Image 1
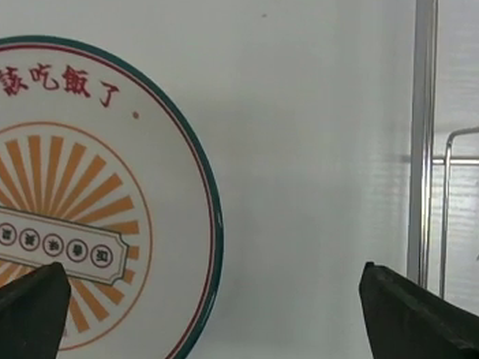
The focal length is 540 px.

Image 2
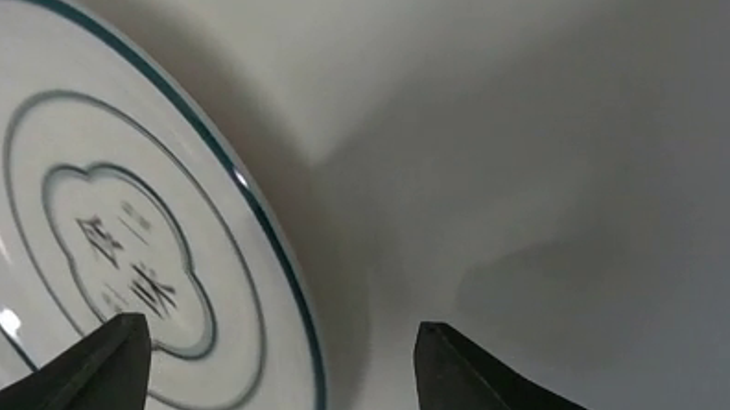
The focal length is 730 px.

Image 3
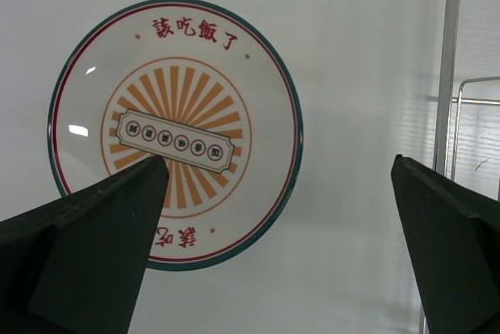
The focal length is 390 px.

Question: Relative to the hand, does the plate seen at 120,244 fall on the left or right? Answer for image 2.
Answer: left

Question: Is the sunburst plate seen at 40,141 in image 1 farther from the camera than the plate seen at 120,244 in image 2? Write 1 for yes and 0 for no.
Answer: 1

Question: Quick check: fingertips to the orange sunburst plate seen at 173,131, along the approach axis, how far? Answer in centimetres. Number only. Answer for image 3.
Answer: 10.5

